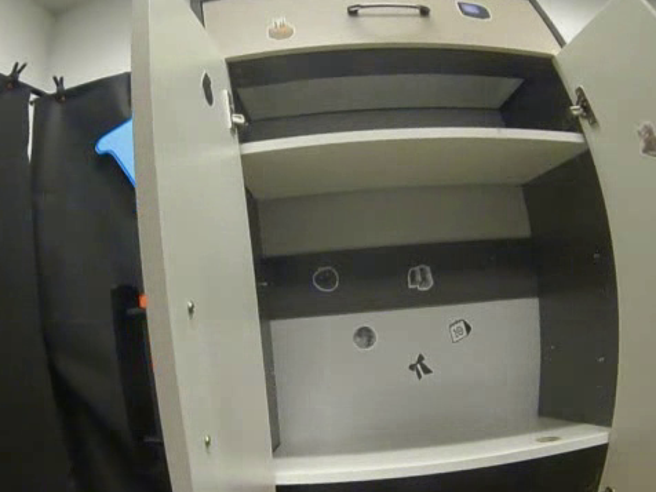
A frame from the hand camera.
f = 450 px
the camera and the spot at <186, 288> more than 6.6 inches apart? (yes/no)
Yes.
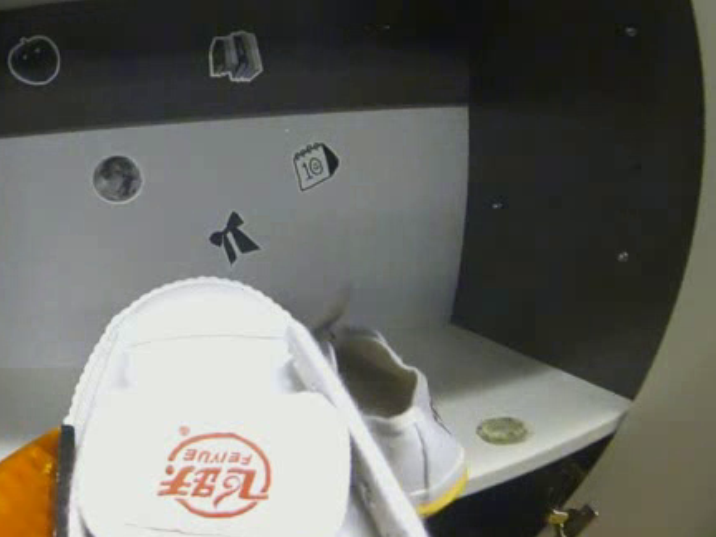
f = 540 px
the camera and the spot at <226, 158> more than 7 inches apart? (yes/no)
Yes.
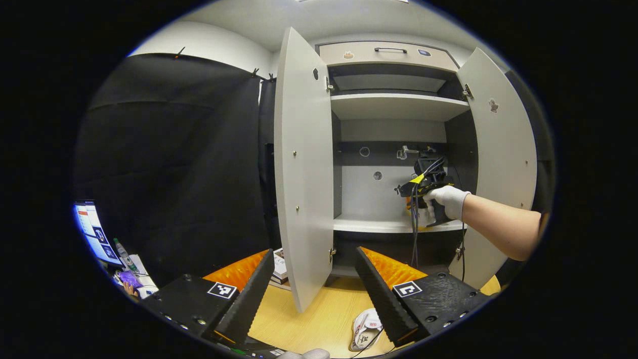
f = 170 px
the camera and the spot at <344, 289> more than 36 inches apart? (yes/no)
No.
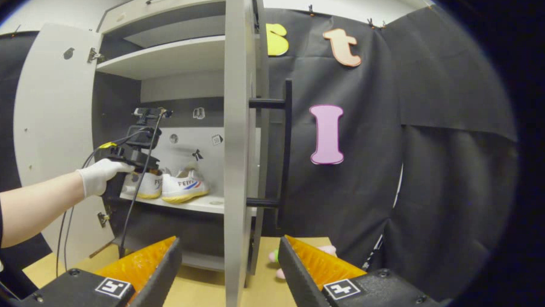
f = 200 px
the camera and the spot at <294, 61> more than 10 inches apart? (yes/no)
Yes.
